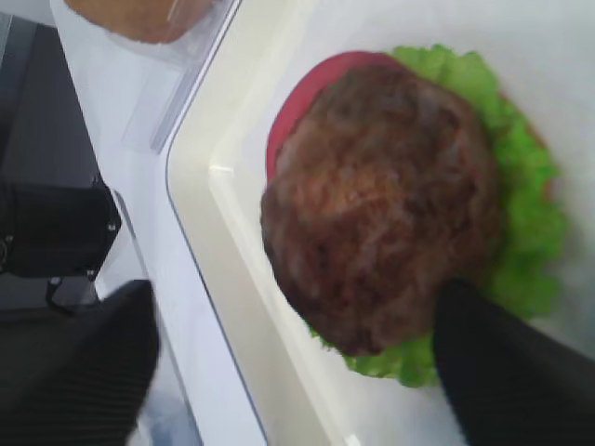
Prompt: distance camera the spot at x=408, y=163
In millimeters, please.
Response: Roughly 131 millimeters.

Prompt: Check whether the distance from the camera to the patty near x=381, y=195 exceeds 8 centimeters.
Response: Yes

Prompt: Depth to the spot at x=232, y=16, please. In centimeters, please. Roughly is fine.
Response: Looks like 24 centimeters.

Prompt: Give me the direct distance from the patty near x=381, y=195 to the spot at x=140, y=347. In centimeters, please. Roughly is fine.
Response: I get 8 centimeters.

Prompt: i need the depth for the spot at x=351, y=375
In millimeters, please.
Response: 193 millimeters.

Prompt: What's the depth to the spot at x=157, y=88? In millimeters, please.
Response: It's roughly 348 millimeters from the lens.

